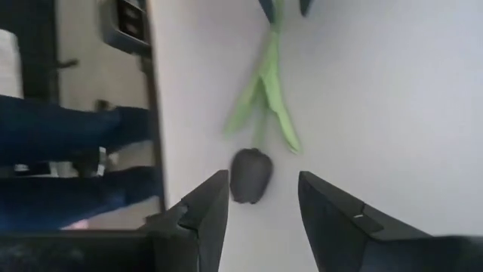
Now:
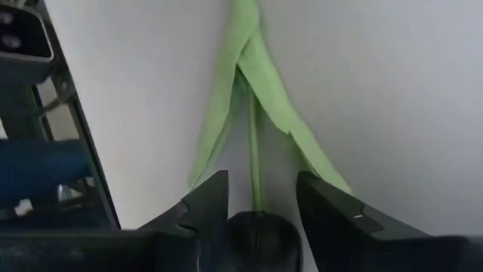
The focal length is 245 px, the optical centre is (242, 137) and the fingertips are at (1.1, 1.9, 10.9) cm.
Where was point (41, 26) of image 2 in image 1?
[143, 21]
